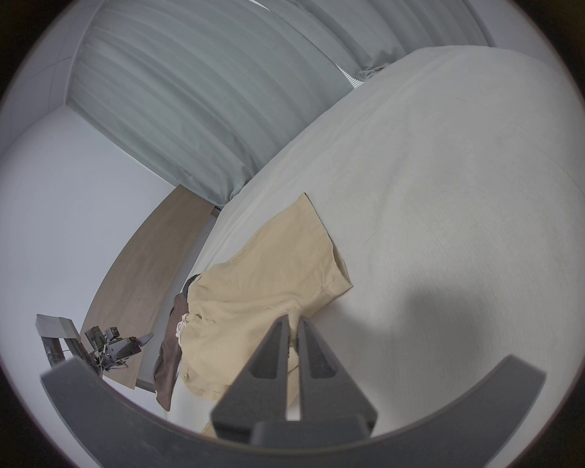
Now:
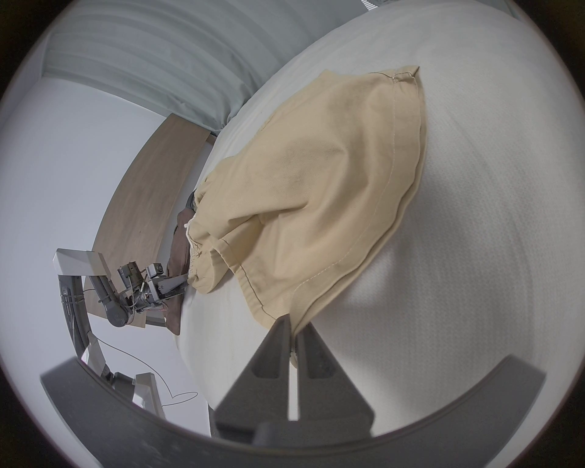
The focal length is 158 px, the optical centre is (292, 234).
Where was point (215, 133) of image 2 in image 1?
[218, 208]
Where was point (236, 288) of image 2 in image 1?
hidden
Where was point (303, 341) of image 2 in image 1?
on the gripper
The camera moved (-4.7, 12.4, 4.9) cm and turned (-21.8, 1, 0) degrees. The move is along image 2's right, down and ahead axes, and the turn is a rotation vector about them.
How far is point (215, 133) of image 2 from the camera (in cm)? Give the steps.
Same point in image 1: (218, 208)
Lens distortion: too large to triangulate
Depth ≈ 114.3 cm
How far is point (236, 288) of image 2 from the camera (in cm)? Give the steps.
Same point in image 1: hidden, so can't triangulate
Depth ≈ 20.5 cm
